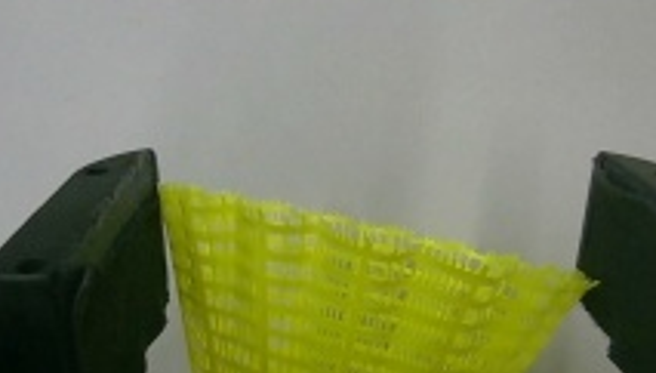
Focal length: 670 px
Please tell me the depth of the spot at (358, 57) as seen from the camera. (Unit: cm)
approximately 16.3 cm
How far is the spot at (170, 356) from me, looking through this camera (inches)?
approximately 5.4 in
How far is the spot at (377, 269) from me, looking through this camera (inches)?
approximately 3.1 in
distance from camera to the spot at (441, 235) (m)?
approximately 0.140 m
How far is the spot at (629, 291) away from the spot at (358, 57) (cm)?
approximately 9.2 cm
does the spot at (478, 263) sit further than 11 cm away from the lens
no
